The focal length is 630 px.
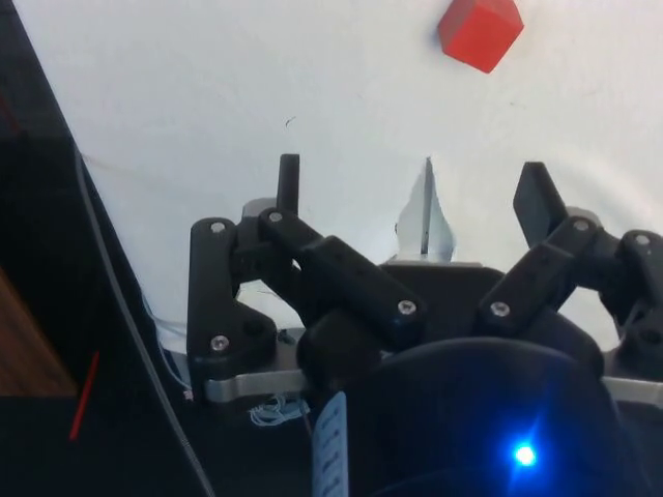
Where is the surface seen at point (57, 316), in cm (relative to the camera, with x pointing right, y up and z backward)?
(-55.1, -11.3, -126.8)

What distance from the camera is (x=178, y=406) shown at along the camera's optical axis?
1.11 m

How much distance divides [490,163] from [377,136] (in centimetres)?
12.9

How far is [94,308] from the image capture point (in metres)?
1.28

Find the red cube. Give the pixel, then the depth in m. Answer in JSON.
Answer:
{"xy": [479, 31], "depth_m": 0.527}

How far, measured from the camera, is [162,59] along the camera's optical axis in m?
0.61

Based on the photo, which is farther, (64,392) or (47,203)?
(47,203)

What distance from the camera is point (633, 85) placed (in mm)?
618

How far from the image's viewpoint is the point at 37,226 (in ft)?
4.76

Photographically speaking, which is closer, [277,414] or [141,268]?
[141,268]

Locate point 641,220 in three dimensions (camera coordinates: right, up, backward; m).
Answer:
(0.362, 0.047, -0.747)

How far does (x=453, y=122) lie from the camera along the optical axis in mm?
653

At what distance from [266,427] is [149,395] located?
227 millimetres

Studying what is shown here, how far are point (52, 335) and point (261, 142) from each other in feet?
2.53

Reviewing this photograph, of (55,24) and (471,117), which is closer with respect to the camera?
(55,24)

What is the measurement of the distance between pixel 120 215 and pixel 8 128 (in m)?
1.13

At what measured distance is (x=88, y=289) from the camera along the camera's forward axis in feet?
4.33

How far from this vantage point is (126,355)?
3.937ft
